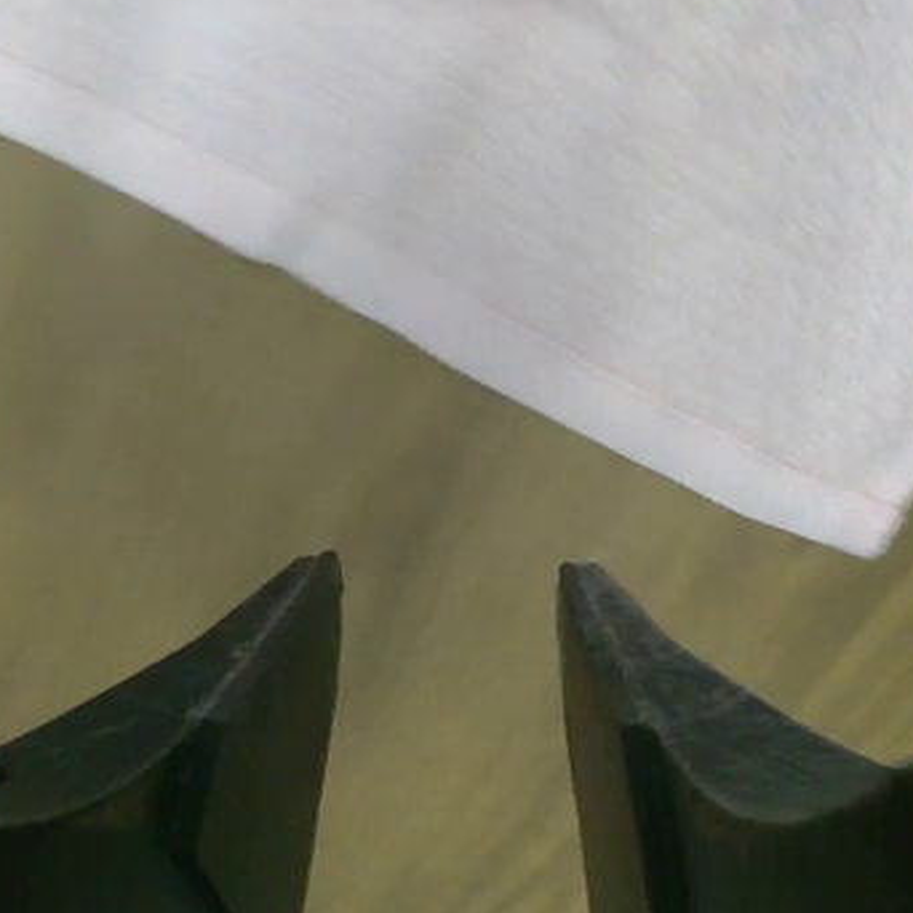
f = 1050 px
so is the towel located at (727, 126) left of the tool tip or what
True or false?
false
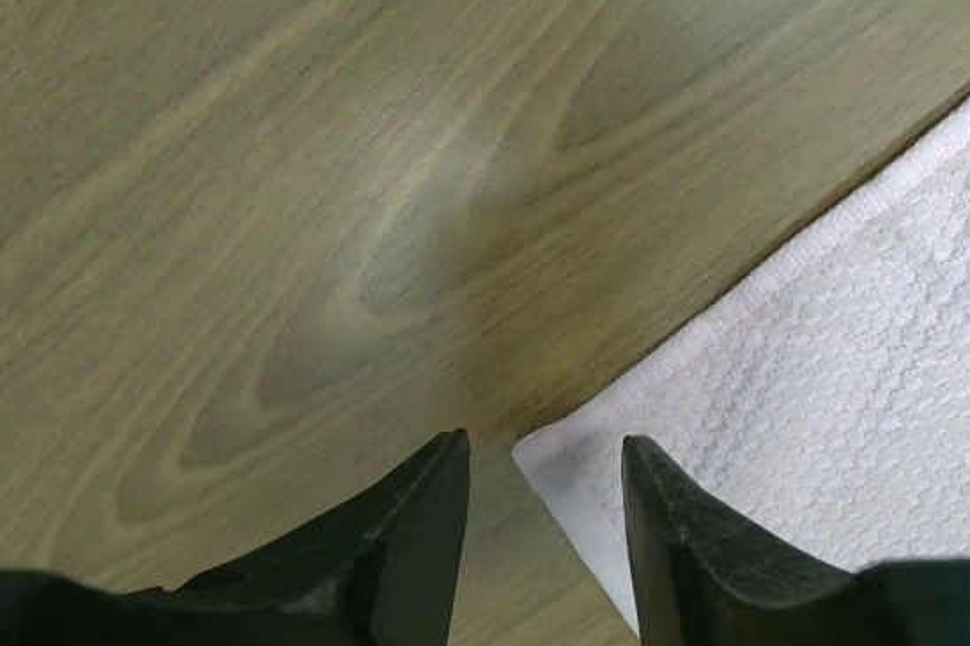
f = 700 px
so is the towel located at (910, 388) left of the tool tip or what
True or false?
false
